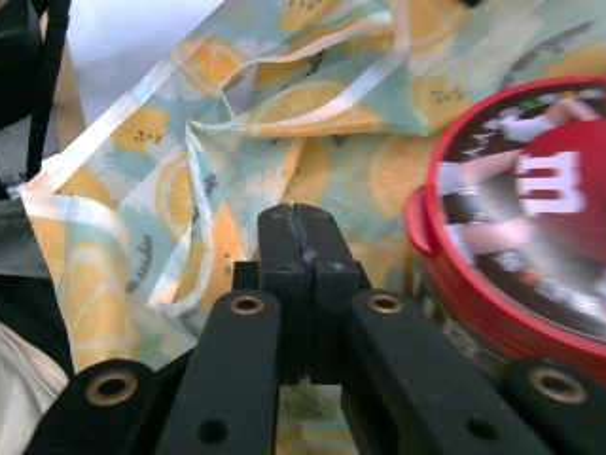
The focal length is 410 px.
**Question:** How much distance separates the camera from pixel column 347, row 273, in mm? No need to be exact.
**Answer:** about 78 millimeters

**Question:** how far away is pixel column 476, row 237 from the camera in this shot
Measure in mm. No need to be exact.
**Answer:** about 80 millimeters

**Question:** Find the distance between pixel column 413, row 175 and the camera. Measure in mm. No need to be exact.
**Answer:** about 155 millimeters

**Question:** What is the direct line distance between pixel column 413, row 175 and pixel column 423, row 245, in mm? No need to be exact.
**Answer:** about 72 millimeters

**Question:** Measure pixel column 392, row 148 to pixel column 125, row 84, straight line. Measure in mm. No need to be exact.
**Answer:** about 172 millimeters

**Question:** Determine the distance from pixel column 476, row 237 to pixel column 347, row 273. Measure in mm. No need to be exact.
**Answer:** about 25 millimeters

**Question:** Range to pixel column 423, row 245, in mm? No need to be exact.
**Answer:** about 88 millimeters

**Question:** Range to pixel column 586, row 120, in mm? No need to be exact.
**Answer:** about 88 millimeters

